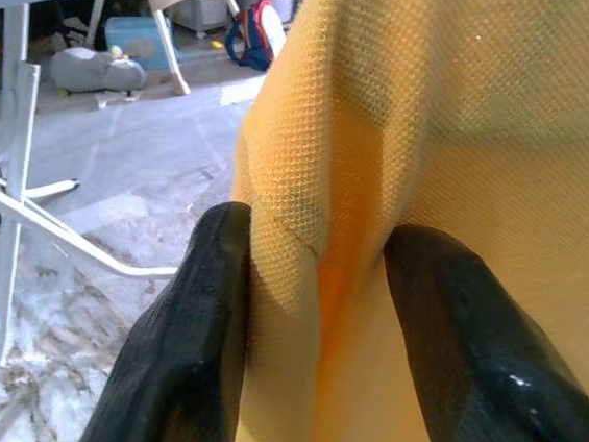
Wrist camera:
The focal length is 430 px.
Q: In three-dimensional space, how far apart are the surface at <395, 136> and the surface at <532, 71>? Tell me briefly.
A: Looks like 2.5 centimeters.
Q: What's the depth to the surface at <395, 136>? Answer in a sentence.
A: That's 7.5 centimeters.
Q: From where this photo was taken, how far away is the surface at <394, 104>? Answer in a sentence.
A: Its depth is about 7.2 centimeters.
Q: Does the surface at <263, 428> sit beyond the 7.1 centimeters mark from the camera? Answer yes or no.
A: yes
Q: Does the surface at <532, 71> or the surface at <7, 273> sit farther from the camera? Tell me briefly.
A: the surface at <7, 273>
Q: Would the surface at <523, 273> be more than 5 centimeters from the camera in this shot? Answer yes or no.
A: yes
Q: Tell me how far into the scene the surface at <209, 231> sits, measured from the camera. Tell me briefly.
A: 7.9 centimeters.
